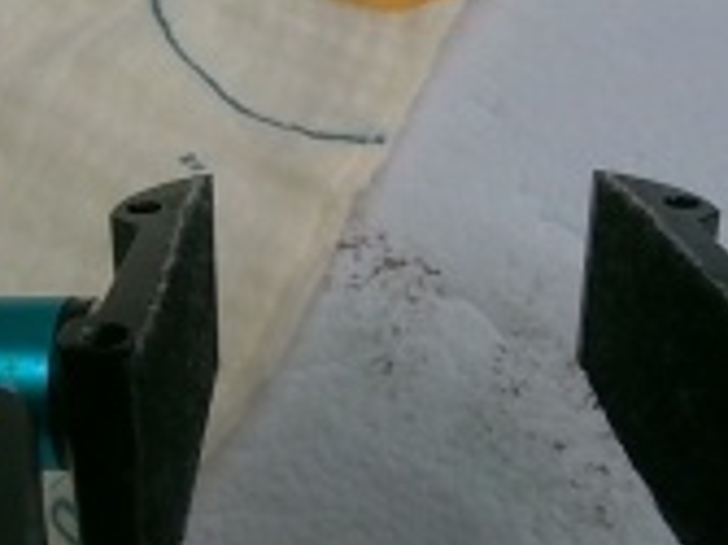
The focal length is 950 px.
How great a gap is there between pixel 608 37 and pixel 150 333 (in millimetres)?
115

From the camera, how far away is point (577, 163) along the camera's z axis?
14.8 cm

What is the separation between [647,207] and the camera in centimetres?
9.2

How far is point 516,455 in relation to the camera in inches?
4.91

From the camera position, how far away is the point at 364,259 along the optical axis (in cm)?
13.8

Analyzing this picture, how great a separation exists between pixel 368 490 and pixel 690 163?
7.2cm

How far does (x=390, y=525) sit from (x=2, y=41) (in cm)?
10.2

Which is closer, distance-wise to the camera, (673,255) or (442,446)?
(673,255)

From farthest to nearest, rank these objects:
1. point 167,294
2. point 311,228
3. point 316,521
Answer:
point 311,228 → point 316,521 → point 167,294

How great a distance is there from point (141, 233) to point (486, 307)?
0.199 ft

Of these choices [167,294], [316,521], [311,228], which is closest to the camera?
[167,294]

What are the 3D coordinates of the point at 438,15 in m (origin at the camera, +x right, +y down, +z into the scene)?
(0.013, -0.044, 0.162)

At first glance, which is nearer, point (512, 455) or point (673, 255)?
point (673, 255)

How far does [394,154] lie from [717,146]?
51mm

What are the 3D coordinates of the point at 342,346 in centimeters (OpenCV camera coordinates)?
(-0.3, 1.0, 13.1)

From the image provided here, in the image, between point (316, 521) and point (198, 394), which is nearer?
point (198, 394)

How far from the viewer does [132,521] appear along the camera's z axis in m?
0.07

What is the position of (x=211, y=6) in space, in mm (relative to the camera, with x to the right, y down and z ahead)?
(-27, -46, 161)

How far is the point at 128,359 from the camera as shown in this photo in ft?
0.23

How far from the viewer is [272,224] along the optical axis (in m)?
0.14

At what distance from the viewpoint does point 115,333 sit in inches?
2.90

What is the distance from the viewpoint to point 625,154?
0.15 m

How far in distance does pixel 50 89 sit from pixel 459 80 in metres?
0.07
